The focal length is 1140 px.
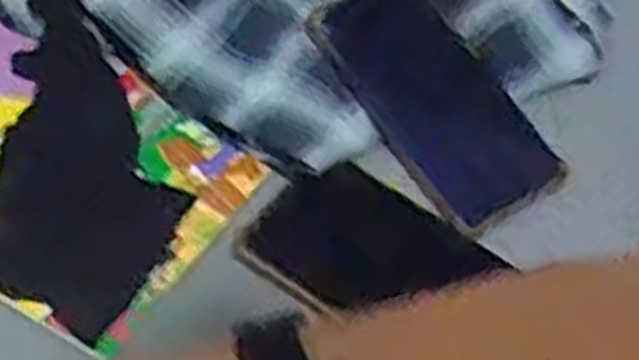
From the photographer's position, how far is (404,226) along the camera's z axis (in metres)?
0.577

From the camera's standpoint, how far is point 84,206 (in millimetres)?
582

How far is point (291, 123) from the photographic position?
1.924 ft

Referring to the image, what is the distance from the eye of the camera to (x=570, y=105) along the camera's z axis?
63.8cm

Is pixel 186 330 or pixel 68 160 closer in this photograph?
pixel 186 330

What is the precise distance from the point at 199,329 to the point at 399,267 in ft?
0.343

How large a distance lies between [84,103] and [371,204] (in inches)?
6.35

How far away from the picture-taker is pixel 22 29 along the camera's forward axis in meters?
0.632

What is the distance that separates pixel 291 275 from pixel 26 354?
0.128 meters

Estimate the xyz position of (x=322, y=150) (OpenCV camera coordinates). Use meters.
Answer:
(0.002, -0.015, 0.586)

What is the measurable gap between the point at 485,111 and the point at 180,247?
0.181m

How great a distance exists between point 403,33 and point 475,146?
0.078 metres

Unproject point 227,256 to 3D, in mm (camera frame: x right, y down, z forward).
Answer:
(-44, 37, 554)

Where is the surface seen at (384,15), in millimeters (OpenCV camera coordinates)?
(36, -92, 633)

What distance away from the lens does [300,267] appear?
554 millimetres

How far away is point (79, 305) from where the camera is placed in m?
0.541

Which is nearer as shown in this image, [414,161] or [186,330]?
[186,330]

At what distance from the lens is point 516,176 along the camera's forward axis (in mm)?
594

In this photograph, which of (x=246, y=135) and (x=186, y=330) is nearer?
(x=186, y=330)

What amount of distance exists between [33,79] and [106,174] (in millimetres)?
72

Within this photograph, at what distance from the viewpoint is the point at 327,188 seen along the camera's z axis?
574mm
